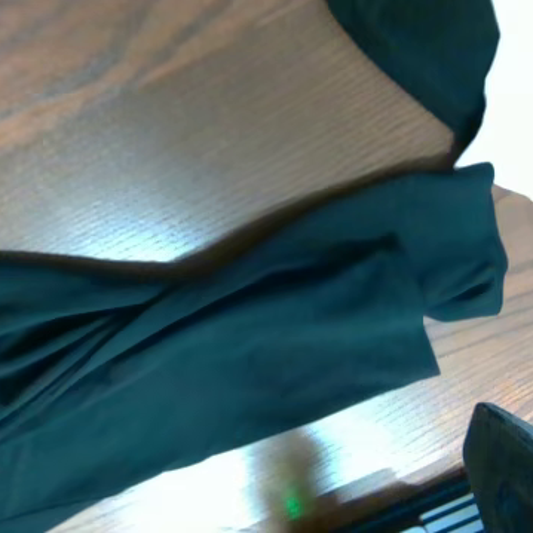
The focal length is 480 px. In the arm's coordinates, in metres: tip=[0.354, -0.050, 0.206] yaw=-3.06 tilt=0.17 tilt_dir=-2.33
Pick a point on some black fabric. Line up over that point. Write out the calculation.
Black fabric: at (135, 371)
Spot straight below the gripper: (185, 211)
Offset right in the picture: about -0.035 m
Offset up in the picture: about -0.104 m
Picture right, in the arm's axes = (cos(yaw), sin(yaw)) = (cos(-3.06), sin(-3.06)) = (-0.997, -0.082)
Picture up, in the arm's axes = (-sin(yaw), cos(yaw)) = (0.082, -0.997)
Move = offset right * picture right + offset up * picture up = -0.035 * (-0.997, -0.082) + (-0.104) * (0.082, -0.997) = (0.026, 0.107) m
Goal = tip + move = (0.354, -0.050) + (0.026, 0.107) = (0.380, 0.057) m
Distance to move = sqrt(0.026^2 + 0.107^2) = 0.110 m
Lined up already (within 0.02 m)? 0.110 >= 0.02, so no
